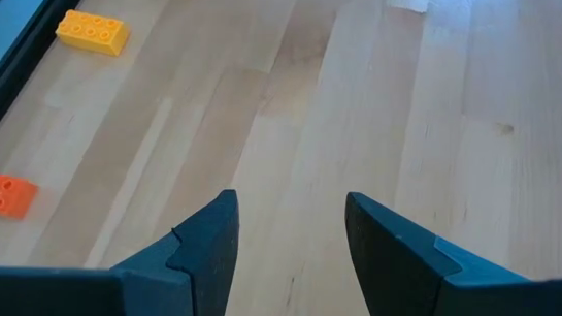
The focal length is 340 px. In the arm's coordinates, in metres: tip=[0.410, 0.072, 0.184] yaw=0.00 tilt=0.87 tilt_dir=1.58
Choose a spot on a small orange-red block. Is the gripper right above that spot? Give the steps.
Small orange-red block: pixel (6, 195)
Going straight down, the gripper lands at: (275, 285)
Gap right in the image ≈ -0.229 m
Gap up in the image ≈ 0.067 m
Image right, in the arm's axes = (cos(yaw), sin(yaw)) = (cos(0.00), sin(0.00)) = (1.000, 0.000)
Image up, in the arm's axes = (-sin(yaw), cos(yaw)) = (0.000, 1.000)
Move = gap right · image right + gap up · image up = -0.229 · (1.000, 0.000) + 0.067 · (0.000, 1.000) = (-0.229, 0.067) m
New position = tip + move = (0.410, 0.072) + (-0.229, 0.067) = (0.181, 0.139) m
Length of the move = √((-0.229)² + 0.067²) = 0.239 m
Lined up (within 0.02 m)? 0.239 ≥ 0.02, so no
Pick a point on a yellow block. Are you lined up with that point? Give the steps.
Yellow block: pixel (91, 32)
Going straight down, the gripper lands at: (275, 285)
Gap right in the image ≈ -0.191 m
Gap up in the image ≈ 0.240 m
Image right, in the arm's axes = (cos(yaw), sin(yaw)) = (cos(0.00), sin(0.00)) = (1.000, 0.000)
Image up, in the arm's axes = (-sin(yaw), cos(yaw)) = (0.000, 1.000)
Move = gap right · image right + gap up · image up = -0.191 · (1.000, 0.000) + 0.240 · (0.000, 1.000) = (-0.191, 0.240) m
New position = tip + move = (0.410, 0.072) + (-0.191, 0.240) = (0.219, 0.312) m
Length of the move = √((-0.191)² + 0.240²) = 0.307 m
Lined up (within 0.02 m)? 0.307 ≥ 0.02, so no
